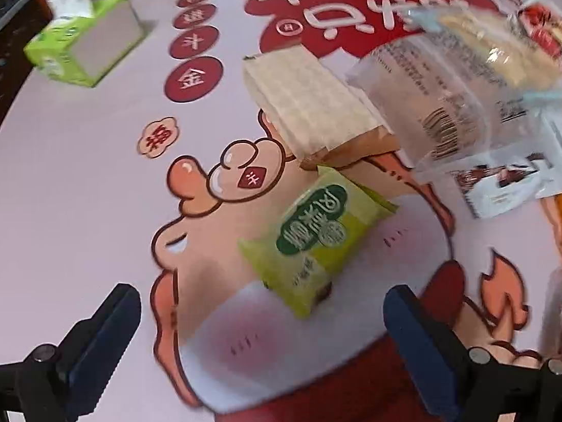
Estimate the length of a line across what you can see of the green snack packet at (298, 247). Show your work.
Real size ≈ 6.8 cm
Opposite edges: (267, 286), (353, 182)
Size in the image = √((353 − 267)² + (286 − 182)²) = 135 px
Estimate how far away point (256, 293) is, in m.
0.158
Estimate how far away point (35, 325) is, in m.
0.171
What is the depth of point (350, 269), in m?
0.154
